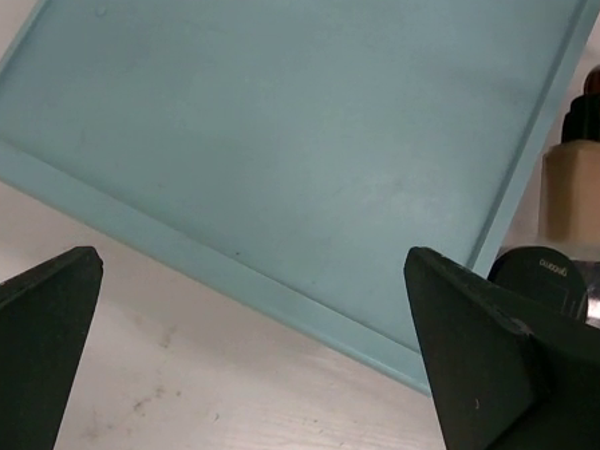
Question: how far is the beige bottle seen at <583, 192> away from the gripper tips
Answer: Approximately 235 mm.

